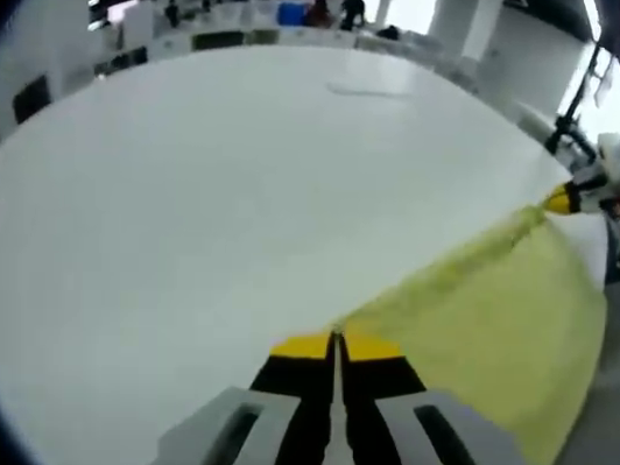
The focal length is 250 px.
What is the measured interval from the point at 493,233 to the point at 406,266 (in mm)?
128

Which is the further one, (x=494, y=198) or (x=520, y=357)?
(x=494, y=198)

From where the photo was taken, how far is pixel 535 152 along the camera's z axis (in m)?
0.462

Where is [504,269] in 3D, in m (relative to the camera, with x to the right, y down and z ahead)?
(0.184, 0.037, 0.182)

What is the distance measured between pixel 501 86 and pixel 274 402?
484.2 cm

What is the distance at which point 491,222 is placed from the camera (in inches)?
8.92

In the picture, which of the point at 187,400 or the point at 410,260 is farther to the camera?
the point at 410,260

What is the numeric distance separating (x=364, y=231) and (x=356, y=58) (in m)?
0.799

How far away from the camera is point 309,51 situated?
2.268ft

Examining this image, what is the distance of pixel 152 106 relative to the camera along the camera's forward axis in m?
0.327

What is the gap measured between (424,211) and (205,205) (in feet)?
0.661

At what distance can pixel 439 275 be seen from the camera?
17.3cm

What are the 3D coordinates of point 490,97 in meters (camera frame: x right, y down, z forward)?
(2.555, -1.981, 2.484)

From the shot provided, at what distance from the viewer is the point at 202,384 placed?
112 mm

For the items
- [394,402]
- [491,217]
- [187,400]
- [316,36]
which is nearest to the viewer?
[394,402]

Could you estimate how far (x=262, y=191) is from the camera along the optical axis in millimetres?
215

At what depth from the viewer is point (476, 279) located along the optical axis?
0.570 ft
